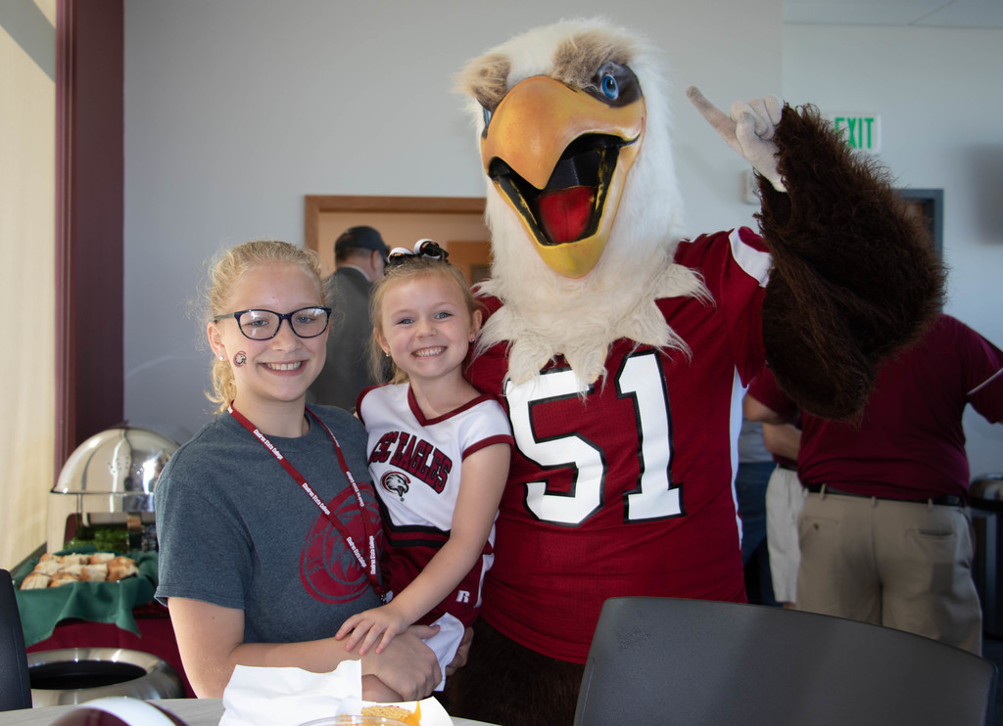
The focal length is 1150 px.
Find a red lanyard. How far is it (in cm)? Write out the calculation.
Location: (319, 502)
Opposite edges: (231, 403), (381, 596)
Size in the image = sqrt((381 - 231)**2 + (596 - 403)**2) = 244 px
Real size ~ 33.3 cm
Depth = focal length * real size / size in the image = 1150 * 33.3 / 244 = 156.9 cm
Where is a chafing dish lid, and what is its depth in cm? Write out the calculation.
Location: (117, 463)
Opposite edges: (52, 487), (177, 444)
Size in the image = sqrt((177 - 52)**2 + (487 - 444)**2) = 132 px
Real size ~ 27.8 cm
Depth = focal length * real size / size in the image = 1150 * 27.8 / 132 = 242.2 cm
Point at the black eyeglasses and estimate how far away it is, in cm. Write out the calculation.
Location: (274, 322)
Opposite edges: (213, 322), (330, 317)
Size in the image = sqrt((330 - 213)**2 + (322 - 317)**2) = 117 px
Real size ~ 16.2 cm
Depth = focal length * real size / size in the image = 1150 * 16.2 / 117 = 159.2 cm
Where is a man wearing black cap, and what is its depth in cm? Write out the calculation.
Location: (350, 316)
Opposite edges: (338, 404), (362, 226)
Size in the image = sqrt((362 - 338)**2 + (404 - 226)**2) = 180 px
Real size ~ 48.4 cm
Depth = focal length * real size / size in the image = 1150 * 48.4 / 180 = 309.2 cm
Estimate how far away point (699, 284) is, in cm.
169.4
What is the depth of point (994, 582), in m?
3.382
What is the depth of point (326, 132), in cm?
373.5
